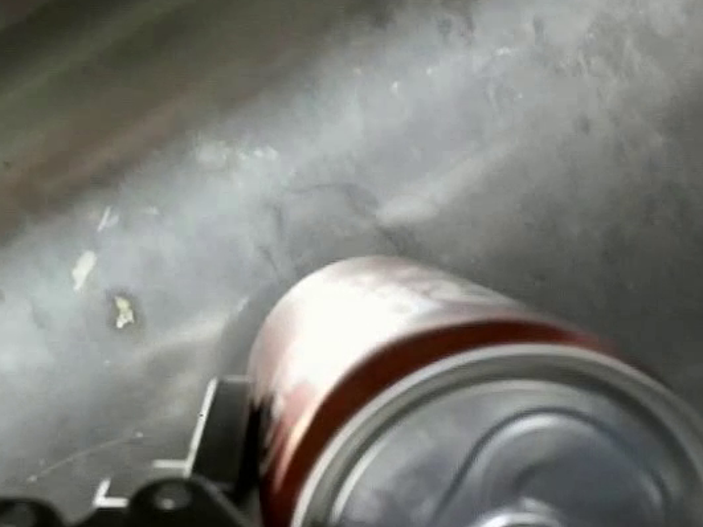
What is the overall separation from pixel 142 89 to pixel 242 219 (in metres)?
0.036

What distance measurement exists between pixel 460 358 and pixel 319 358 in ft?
0.092

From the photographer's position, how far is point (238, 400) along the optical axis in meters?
0.147

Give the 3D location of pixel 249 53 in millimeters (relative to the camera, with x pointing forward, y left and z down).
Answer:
(220, 23, -47)

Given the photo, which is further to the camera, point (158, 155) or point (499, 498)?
point (158, 155)

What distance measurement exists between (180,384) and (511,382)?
0.350ft

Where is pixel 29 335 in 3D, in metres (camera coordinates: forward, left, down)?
(0.209, 0.071, 0.016)

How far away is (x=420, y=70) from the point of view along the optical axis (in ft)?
0.747

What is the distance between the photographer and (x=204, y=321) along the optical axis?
0.218 meters

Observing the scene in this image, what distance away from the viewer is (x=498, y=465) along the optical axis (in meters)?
0.129

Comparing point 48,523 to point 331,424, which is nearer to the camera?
point 48,523

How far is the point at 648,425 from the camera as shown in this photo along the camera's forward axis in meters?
0.132

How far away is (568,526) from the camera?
13.1 centimetres

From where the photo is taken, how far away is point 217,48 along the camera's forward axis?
21.8 centimetres

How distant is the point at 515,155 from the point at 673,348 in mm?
60

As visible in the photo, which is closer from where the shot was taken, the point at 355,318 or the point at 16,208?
the point at 355,318

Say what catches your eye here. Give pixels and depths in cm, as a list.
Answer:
- lid (610, 505): 13.2 cm

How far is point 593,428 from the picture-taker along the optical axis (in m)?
0.132
